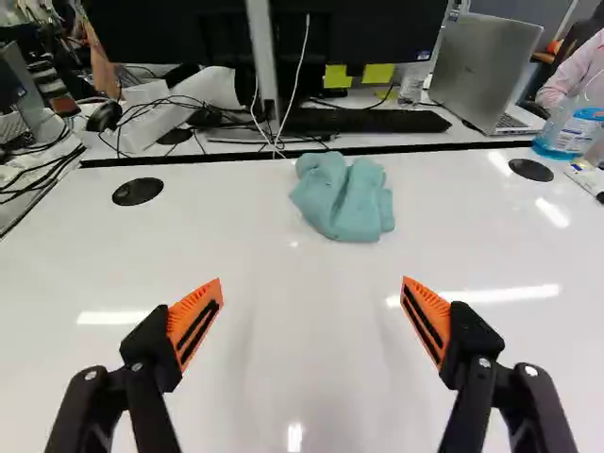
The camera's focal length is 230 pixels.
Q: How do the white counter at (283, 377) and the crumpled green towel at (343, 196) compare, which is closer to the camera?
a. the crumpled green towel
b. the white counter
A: b.
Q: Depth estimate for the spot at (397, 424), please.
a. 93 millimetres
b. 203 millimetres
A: b.
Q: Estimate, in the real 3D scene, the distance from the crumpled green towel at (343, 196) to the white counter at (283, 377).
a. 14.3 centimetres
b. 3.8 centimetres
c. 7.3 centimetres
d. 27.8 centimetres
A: d.
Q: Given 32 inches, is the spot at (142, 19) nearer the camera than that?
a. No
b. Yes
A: b.
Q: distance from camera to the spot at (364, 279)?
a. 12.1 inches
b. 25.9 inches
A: a.
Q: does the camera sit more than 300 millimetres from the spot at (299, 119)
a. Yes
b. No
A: a.
